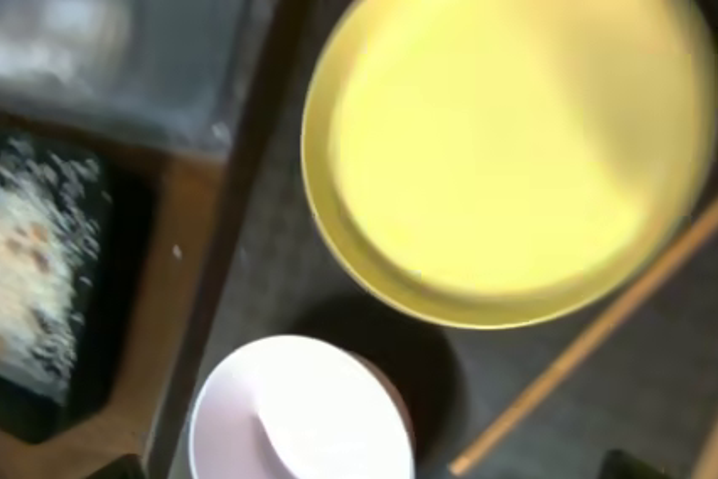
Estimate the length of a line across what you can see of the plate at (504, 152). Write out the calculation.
True size ≈ 19.1 cm
Edge pixels: (302, 164), (712, 164)
Size in the image = 712 − 302 = 410 px
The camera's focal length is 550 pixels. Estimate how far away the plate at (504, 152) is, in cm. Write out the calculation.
Depth = focal length × true size / size in the image = 550 × 19.1 / 410 = 25.6 cm
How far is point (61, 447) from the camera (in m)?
0.376
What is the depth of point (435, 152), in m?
0.277
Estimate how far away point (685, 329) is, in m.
0.243
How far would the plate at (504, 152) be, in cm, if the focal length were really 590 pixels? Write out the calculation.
Depth = focal length × true size / size in the image = 590 × 19.1 / 410 = 27.5 cm
